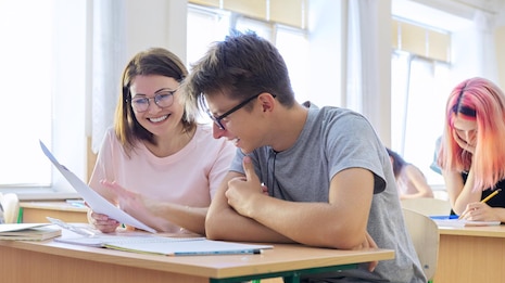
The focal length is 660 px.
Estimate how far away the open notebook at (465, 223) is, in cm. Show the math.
Opposite edges: (434, 222), (499, 222)
Physical size ≈ 21.7 cm
Size in pixels = 499 - 434 = 65 px
Distance from the camera = focal length · physical size / size in pixels = 660 · 21.7 / 65 = 220.3 cm
